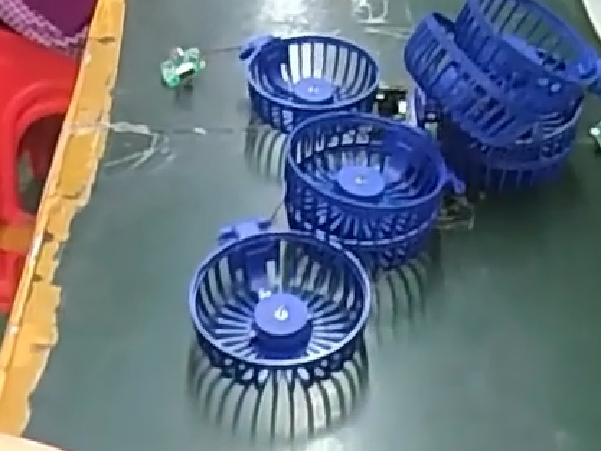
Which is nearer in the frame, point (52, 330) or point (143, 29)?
point (52, 330)

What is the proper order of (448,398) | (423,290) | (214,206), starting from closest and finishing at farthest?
(448,398) < (423,290) < (214,206)

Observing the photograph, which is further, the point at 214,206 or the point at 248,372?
the point at 214,206

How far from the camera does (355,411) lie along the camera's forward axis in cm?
44.6

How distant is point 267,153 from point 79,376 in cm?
19.8

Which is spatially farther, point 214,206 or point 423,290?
point 214,206

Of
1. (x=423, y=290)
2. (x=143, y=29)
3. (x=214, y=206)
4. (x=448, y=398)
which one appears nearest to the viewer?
(x=448, y=398)

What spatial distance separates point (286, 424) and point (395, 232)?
0.381ft

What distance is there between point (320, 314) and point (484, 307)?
0.089 meters

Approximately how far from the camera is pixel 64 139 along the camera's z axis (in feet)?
1.925

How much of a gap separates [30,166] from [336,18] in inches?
36.89

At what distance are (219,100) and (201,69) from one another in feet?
0.088

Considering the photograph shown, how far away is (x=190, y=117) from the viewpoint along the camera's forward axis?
0.595 meters

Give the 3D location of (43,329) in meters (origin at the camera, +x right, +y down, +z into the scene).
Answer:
(-0.132, 0.053, 0.468)

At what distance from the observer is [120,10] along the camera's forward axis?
2.288ft

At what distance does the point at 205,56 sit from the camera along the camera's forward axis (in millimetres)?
617

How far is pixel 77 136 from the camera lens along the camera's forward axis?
0.578m

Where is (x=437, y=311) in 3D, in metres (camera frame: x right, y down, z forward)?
(0.074, 0.047, 0.472)

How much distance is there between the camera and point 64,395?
452 mm

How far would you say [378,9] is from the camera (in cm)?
69.9

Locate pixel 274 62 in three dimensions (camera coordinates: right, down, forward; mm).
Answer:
(-18, -114, 612)

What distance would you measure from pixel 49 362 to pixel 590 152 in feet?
1.183

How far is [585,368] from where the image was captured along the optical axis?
44.4 cm
